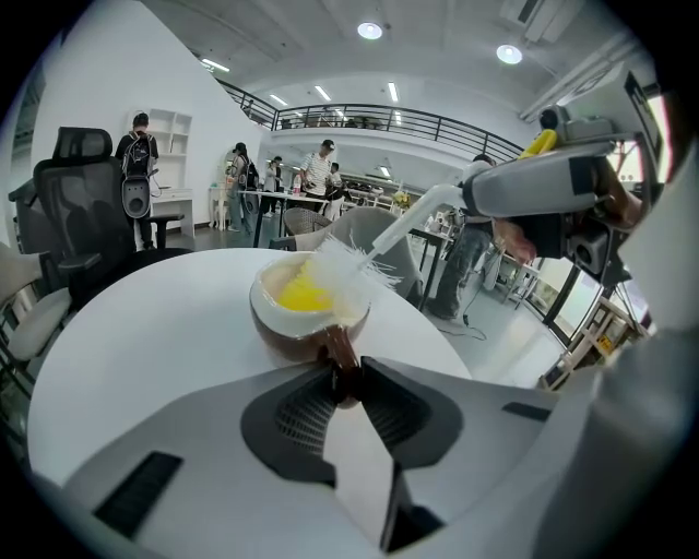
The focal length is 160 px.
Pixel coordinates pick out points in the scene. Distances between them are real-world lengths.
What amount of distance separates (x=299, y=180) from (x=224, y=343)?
62.53 inches

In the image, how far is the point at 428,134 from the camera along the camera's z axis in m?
3.144

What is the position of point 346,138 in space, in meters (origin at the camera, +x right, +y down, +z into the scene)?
(-0.039, -3.610, 3.518)

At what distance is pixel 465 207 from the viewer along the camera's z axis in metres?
0.079

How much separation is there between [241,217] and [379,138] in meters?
3.650

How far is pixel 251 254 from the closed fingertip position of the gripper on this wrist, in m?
0.284

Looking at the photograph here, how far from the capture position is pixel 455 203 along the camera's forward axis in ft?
0.261

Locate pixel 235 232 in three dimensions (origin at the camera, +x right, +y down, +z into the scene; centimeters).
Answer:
(-196.7, -79.0, 249.4)

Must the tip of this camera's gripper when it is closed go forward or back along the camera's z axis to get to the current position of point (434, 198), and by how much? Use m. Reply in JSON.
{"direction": "back", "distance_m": 0.026}

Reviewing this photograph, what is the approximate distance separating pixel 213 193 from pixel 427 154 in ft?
15.022

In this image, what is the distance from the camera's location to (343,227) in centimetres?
68.3

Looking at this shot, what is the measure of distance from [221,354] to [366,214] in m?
0.671

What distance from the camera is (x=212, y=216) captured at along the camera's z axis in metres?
2.398

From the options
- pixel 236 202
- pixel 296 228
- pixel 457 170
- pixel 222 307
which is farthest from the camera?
pixel 457 170

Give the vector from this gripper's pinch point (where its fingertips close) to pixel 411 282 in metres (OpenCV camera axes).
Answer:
(0.193, -0.037, 0.396)

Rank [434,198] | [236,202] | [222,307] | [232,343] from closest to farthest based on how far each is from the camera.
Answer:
[434,198] < [232,343] < [222,307] < [236,202]

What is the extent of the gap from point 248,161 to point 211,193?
2.857 ft

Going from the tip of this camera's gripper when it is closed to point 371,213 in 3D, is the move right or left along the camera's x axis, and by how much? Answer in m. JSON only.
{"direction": "right", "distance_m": 0.091}

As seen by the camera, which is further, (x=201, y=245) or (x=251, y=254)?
(x=201, y=245)

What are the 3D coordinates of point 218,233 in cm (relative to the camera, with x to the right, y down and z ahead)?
(-214.4, -73.4, 227.7)

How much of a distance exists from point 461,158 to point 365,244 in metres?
4.362

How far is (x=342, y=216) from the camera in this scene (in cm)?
68.2

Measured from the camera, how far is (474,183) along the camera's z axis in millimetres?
67

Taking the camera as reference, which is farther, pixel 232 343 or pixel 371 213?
pixel 371 213

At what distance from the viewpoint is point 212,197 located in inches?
88.04

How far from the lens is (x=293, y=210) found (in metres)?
1.062

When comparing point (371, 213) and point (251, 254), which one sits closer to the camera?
point (251, 254)
